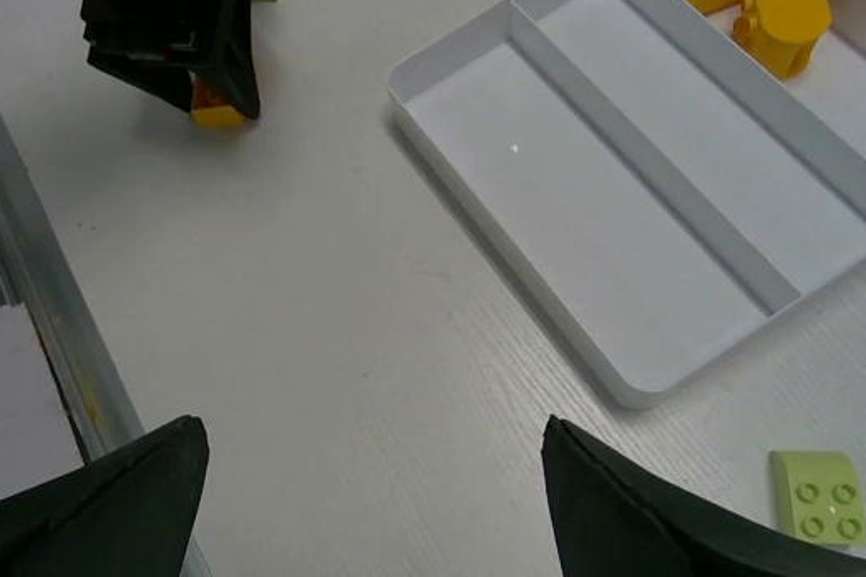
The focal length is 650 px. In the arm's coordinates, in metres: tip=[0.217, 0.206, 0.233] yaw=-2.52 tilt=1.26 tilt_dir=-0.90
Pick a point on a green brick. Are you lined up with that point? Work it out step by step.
Green brick: pixel (817, 483)
Where the gripper would land if it went straight down: (453, 538)
Gap right in the picture ≈ 0.179 m
Gap up in the picture ≈ 0.022 m
Picture right, in the arm's axes = (cos(yaw), sin(yaw)) = (cos(-2.52), sin(-2.52)) = (-0.813, -0.582)
Picture up, in the arm's axes = (-sin(yaw), cos(yaw)) = (0.582, -0.813)
Move = gap right * picture right + gap up * picture up = 0.179 * (-0.813, -0.582) + 0.022 * (0.582, -0.813) = (-0.133, -0.122) m
New position = tip + move = (0.217, 0.206) + (-0.133, -0.122) = (0.084, 0.084) m
Length of the move = sqrt((-0.133)^2 + (-0.122)^2) = 0.180 m
Lined up (within 0.02 m)? 0.180 >= 0.02, so no
